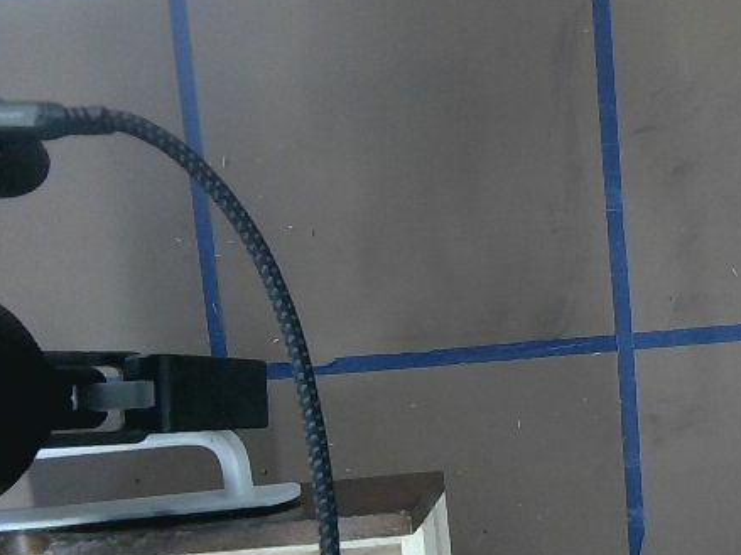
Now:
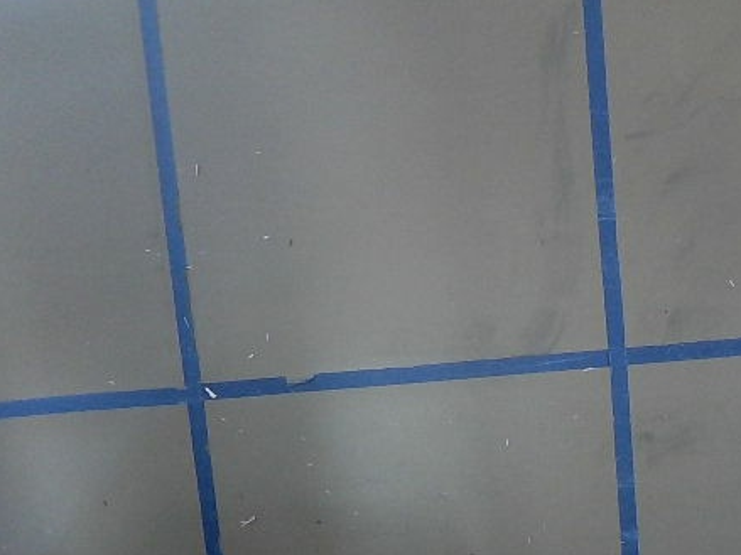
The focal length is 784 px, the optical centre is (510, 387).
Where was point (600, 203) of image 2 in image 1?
[608, 194]
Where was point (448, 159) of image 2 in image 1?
[463, 153]
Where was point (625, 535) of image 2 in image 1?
[631, 513]
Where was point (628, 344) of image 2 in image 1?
[635, 330]
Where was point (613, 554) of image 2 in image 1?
[620, 530]
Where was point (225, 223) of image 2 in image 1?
[251, 214]
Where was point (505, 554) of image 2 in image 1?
[517, 530]
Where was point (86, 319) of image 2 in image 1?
[120, 306]
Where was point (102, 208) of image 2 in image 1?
[134, 200]
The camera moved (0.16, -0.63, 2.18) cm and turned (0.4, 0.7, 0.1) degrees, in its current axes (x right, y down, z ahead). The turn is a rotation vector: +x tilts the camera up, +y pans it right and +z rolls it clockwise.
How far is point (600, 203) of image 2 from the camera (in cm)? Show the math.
Match in image 1: (608, 194)
Lens distortion: small
Corrected for the turn = (608, 194) rotated by (-0.4, -0.7, -0.1) degrees = (598, 200)
Parallax in y = 200 - 203 = -3 px, too small to triangulate
Depth by eye ≈ 43.1 cm
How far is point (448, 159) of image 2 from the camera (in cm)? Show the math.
Match in image 1: (463, 153)
Lens distortion: small
Corrected for the turn = (463, 153) rotated by (-0.4, -0.7, -0.1) degrees = (453, 159)
Parallax in x = 453 - 448 = 5 px, too small to triangulate
Depth by eye ≈ 43.1 cm
